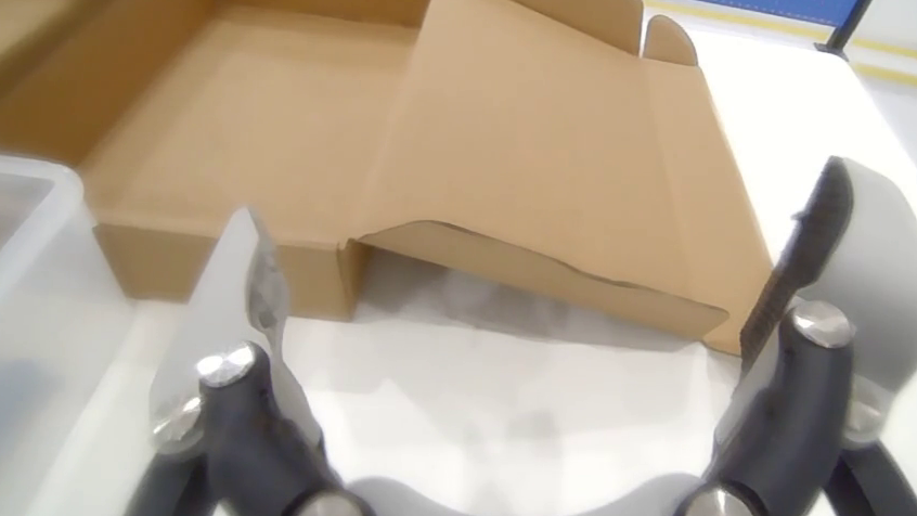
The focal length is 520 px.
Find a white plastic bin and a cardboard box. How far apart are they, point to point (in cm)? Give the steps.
White plastic bin: pixel (10, 274), depth ≈ 18.0 cm
Cardboard box: pixel (481, 116), depth ≈ 34.2 cm
Gap across the image ≈ 17.3 cm
Depth gap = 34.2 - 18.0 = 16.2 cm
Total distance = sqrt(gap across the image^2 + depth gap^2) = sqrt(17.3^2 + 16.2^2) = 23.7 cm
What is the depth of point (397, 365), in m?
0.275
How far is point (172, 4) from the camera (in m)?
0.414
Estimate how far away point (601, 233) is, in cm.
31.2
